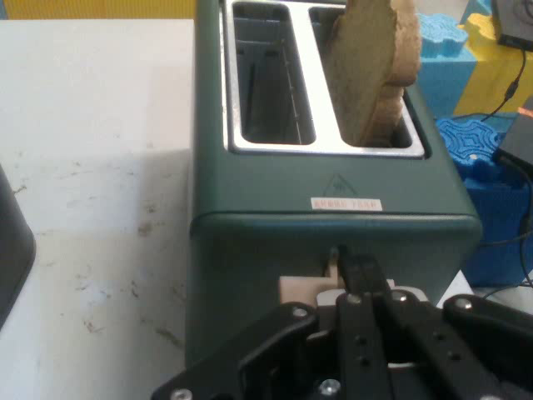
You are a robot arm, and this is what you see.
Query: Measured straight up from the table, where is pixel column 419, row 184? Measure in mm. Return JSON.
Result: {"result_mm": 154}
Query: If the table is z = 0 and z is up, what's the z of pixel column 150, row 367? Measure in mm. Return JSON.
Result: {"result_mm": 0}
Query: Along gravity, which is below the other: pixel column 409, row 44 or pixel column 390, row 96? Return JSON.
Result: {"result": "pixel column 390, row 96"}
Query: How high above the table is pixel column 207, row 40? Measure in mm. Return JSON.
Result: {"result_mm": 154}
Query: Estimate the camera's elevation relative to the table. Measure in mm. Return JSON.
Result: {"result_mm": 309}
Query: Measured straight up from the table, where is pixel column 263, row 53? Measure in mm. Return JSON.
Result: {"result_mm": 124}
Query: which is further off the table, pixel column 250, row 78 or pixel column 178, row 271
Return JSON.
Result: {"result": "pixel column 250, row 78"}
